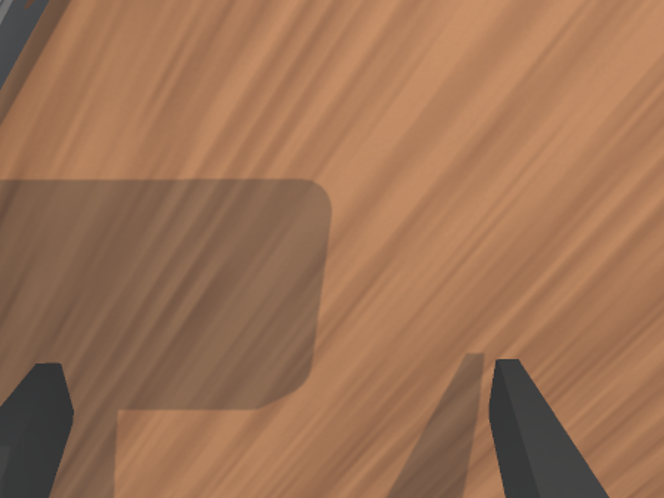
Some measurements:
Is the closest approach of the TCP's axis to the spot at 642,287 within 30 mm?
nope
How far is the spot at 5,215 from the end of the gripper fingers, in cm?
6 cm
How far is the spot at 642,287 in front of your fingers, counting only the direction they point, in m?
0.01 m
